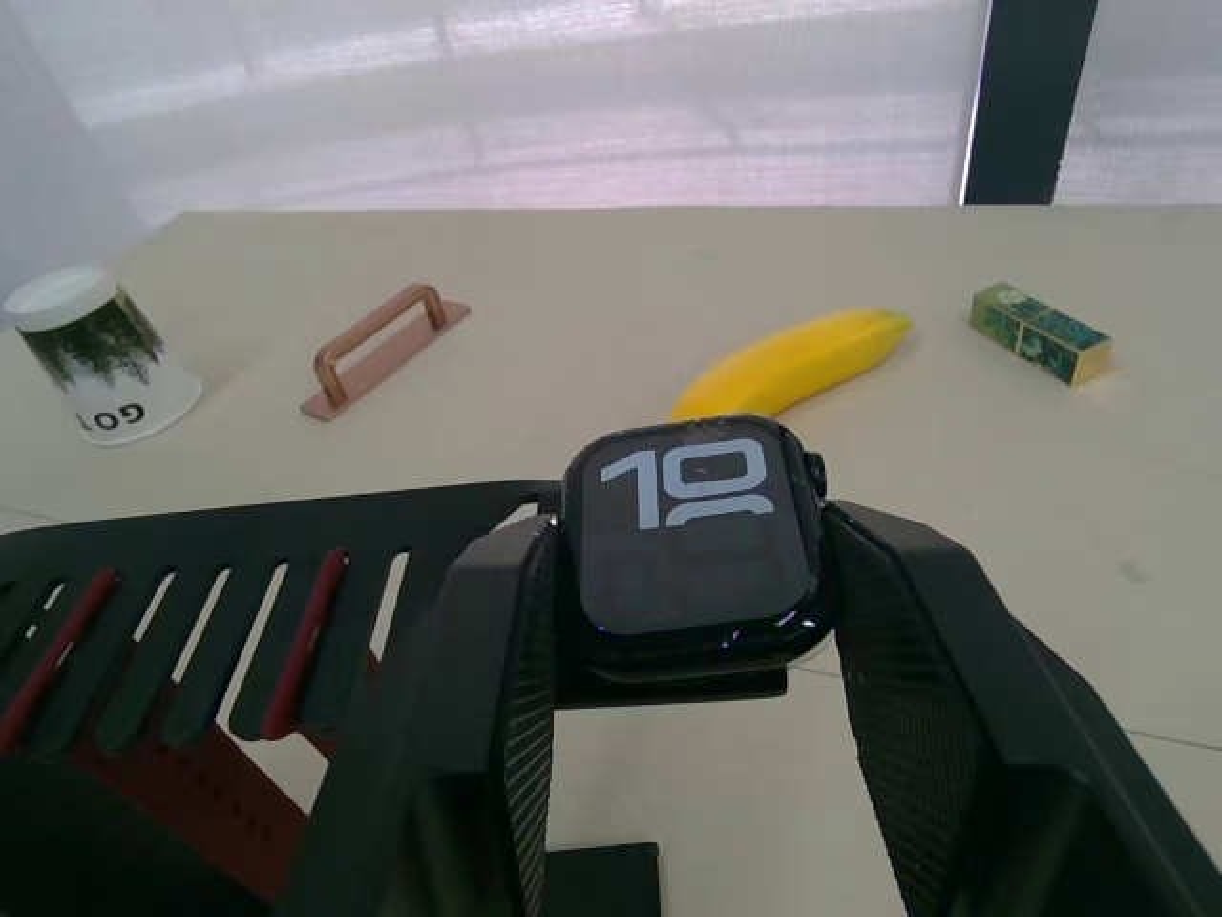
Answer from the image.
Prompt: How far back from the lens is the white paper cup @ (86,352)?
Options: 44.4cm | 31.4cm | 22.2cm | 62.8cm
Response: 44.4cm

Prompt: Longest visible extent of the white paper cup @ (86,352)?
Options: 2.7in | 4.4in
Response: 4.4in

